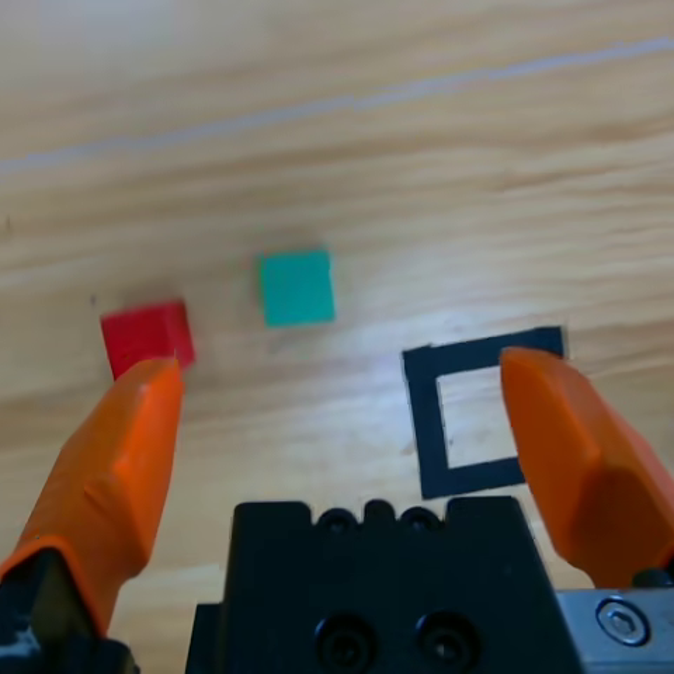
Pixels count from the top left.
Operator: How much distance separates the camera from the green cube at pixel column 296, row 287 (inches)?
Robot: Roughly 12.1 inches.
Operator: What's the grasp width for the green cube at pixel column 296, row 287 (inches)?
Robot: Approximately 1.6 inches.
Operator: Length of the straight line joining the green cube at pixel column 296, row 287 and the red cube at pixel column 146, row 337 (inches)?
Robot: Somewhere around 3.5 inches.
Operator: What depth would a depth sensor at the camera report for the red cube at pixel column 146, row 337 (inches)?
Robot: Maybe 12.3 inches.
